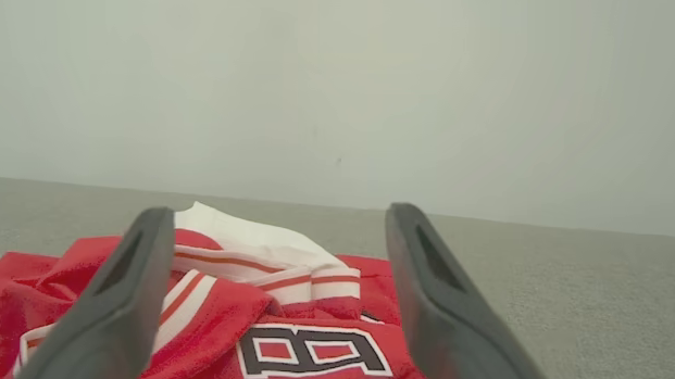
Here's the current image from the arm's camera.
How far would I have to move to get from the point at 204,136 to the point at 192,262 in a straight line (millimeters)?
roughly 446 millimeters
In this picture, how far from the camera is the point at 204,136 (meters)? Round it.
roughly 0.69 meters
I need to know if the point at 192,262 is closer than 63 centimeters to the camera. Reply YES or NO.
YES
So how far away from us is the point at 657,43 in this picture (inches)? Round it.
roughly 23 inches
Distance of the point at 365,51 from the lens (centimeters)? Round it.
roughly 63 centimeters
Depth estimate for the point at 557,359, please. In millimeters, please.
roughly 315 millimeters
